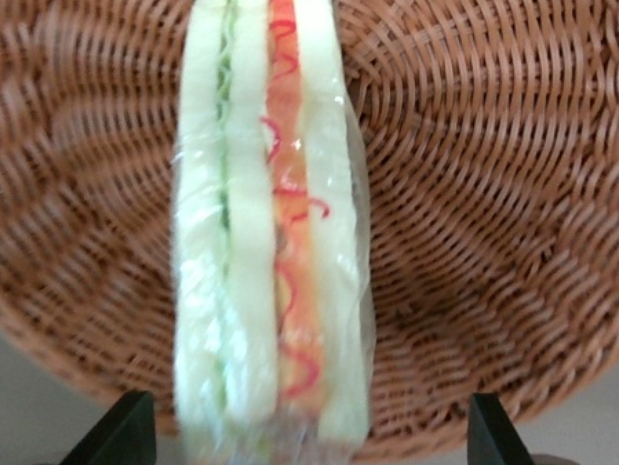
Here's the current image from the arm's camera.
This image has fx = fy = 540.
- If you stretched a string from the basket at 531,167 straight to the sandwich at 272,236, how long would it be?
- About 122 mm
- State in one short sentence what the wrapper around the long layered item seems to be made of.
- The wrapper seems to be made of clear plastic.
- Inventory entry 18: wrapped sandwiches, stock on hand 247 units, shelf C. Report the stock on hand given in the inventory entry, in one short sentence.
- The stock on hand is 247 units.
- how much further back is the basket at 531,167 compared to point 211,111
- About 51 mm
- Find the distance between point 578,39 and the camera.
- About 186 mm
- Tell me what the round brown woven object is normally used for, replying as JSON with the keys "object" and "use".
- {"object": "basket", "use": "holding or carrying items"}
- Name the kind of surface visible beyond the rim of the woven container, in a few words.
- A plain grey surface
